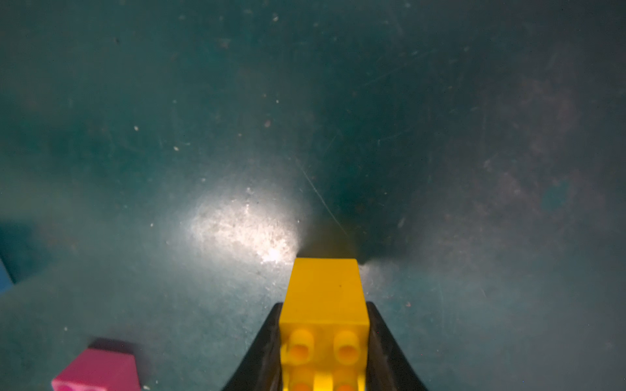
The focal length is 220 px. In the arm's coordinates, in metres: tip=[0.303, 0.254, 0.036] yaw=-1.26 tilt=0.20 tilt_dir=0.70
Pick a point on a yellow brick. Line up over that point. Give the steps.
Yellow brick: at (324, 321)
Where the gripper would land: (317, 317)
Offset right in the image ≈ 0.004 m
Offset up in the image ≈ 0.015 m
Image right, in the arm's axes = (cos(yaw), sin(yaw)) = (cos(-1.26), sin(-1.26)) = (0.306, -0.952)
Image up, in the arm's axes = (-sin(yaw), cos(yaw)) = (0.952, 0.306)
Move = offset right · image right + offset up · image up = 0.004 · (0.306, -0.952) + 0.015 · (0.952, 0.306) = (0.016, 0.001) m
Target = tip + move = (0.303, 0.254) + (0.016, 0.001) = (0.319, 0.255) m
Distance to move = √(0.016² + 0.001²) = 0.016 m
Lined up before the move (within 0.02 m)? 0.016 < 0.02, so yes
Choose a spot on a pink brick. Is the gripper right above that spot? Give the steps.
Pink brick: at (101, 369)
Where the gripper would land: (317, 317)
Offset right in the image ≈ -0.131 m
Offset up in the image ≈ -0.059 m
Image right, in the arm's axes = (cos(yaw), sin(yaw)) = (cos(-1.26), sin(-1.26)) = (0.306, -0.952)
Image up, in the arm's axes = (-sin(yaw), cos(yaw)) = (0.952, 0.306)
Move = offset right · image right + offset up · image up = -0.131 · (0.306, -0.952) + (-0.059) · (0.952, 0.306) = (-0.096, 0.107) m
Target = tip + move = (0.303, 0.254) + (-0.096, 0.107) = (0.207, 0.361) m
Distance to move = √((-0.096)² + 0.107²) = 0.144 m
Lined up (within 0.02 m)? 0.144 ≥ 0.02, so no
